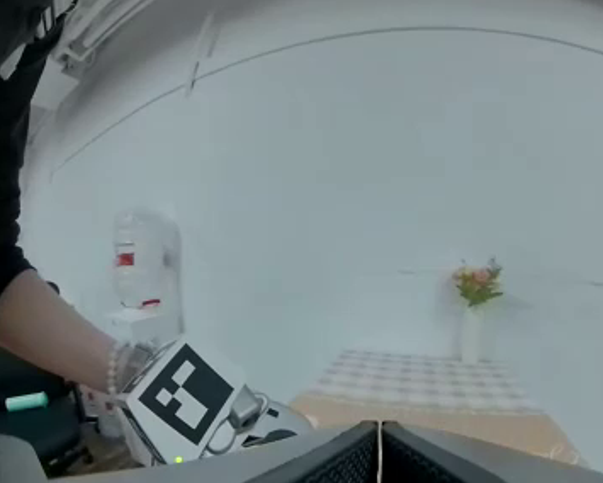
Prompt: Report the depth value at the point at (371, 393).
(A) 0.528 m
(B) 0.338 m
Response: A

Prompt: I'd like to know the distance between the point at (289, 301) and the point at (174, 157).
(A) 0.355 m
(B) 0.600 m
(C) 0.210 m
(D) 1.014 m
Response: D

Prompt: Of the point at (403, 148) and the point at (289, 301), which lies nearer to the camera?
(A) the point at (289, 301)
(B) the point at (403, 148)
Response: B

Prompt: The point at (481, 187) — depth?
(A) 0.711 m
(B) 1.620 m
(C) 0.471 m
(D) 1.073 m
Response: A

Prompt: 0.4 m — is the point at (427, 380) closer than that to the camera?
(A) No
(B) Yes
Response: A

